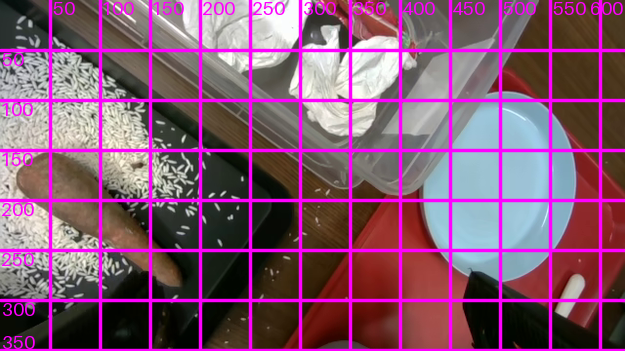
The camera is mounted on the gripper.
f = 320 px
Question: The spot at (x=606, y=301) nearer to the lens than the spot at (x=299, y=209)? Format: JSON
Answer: {"value": false}

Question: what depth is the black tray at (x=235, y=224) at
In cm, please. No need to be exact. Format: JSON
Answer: {"value_cm": 26}

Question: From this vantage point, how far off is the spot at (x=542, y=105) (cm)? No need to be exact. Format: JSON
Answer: {"value_cm": 31}

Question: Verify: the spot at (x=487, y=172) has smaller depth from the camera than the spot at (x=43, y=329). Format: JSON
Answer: {"value": false}

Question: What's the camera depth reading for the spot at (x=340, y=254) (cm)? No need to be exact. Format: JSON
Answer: {"value_cm": 29}

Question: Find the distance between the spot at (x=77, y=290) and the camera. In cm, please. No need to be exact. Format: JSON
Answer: {"value_cm": 23}

